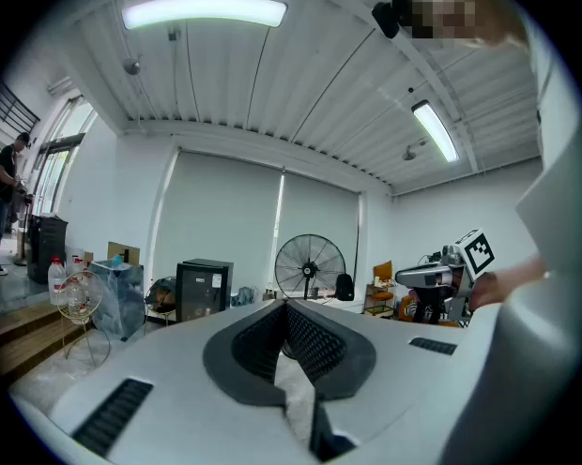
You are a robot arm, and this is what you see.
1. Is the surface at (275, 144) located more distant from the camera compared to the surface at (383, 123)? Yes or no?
Yes.
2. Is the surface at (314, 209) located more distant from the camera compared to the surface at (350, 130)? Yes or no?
Yes.
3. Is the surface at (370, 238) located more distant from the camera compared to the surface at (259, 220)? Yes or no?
Yes.
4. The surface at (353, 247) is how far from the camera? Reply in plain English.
From the viewpoint of this photo, the surface at (353, 247) is 2.72 metres away.
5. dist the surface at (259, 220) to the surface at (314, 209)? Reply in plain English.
The segment joining the surface at (259, 220) and the surface at (314, 209) has a length of 0.99 metres.
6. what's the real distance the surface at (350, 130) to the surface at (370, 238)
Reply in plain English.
In the real scene, the surface at (350, 130) and the surface at (370, 238) are separated by 1.97 metres, point to point.
